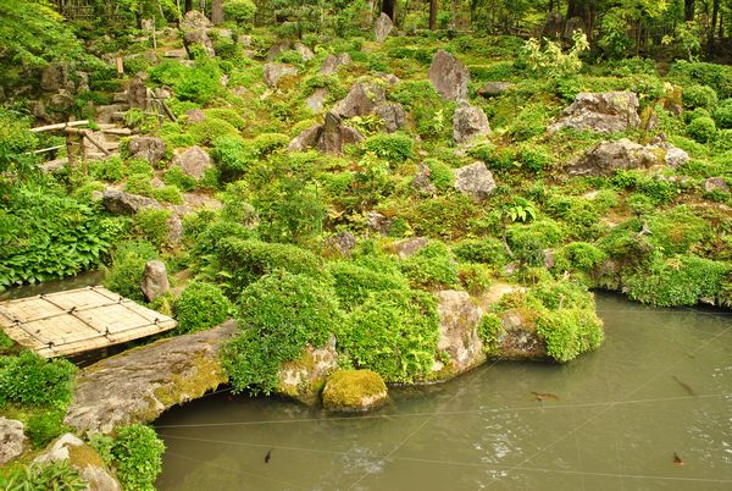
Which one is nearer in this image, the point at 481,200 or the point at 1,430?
the point at 1,430

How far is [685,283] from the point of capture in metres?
15.3

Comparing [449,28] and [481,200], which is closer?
[481,200]

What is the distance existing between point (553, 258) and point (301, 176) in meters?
7.87

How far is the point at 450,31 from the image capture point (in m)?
32.7

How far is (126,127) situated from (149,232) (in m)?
9.05

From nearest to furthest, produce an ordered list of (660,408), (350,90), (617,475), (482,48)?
(617,475), (660,408), (350,90), (482,48)

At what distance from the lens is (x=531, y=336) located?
1252 centimetres

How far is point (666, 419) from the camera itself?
10461mm

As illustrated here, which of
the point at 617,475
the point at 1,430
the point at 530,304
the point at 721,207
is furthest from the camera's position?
the point at 721,207

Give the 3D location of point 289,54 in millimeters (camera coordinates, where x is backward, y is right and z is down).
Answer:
(-30250, -3783, -9474)

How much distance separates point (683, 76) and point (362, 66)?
43.6 feet

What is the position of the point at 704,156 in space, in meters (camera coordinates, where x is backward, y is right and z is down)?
(-20.28, 11.26, -2.94)

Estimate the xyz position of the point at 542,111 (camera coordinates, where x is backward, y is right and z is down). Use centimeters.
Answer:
(-2280, 659, -500)

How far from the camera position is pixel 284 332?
10.4 metres

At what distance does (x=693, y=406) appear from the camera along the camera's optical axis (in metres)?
10.9

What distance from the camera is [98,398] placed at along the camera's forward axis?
351 inches

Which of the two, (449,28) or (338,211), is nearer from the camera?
(338,211)

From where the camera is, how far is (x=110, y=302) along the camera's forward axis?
1215cm

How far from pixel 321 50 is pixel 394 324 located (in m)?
22.3

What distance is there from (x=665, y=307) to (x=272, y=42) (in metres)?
24.5

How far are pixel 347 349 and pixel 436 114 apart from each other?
14466 millimetres

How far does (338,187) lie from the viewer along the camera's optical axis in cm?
1902
